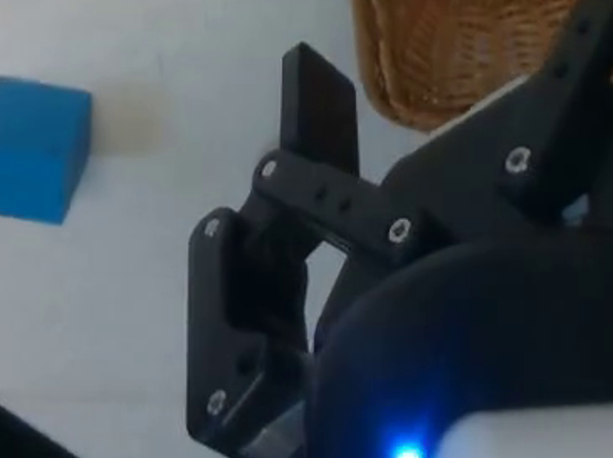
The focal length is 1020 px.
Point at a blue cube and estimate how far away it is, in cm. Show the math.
Pixel: (24, 146)
Edges: (11, 215), (36, 83)
Span in pixels = sqrt((36 - 11)^2 + (215 - 83)^2) = 134 px
Physical span ≈ 6.6 cm
Depth = focal length * physical span / span in pixels = 1020 * 6.6 / 134 = 50.2 cm
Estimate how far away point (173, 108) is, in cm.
52.0
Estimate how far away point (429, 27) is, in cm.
43.5
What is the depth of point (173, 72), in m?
0.504
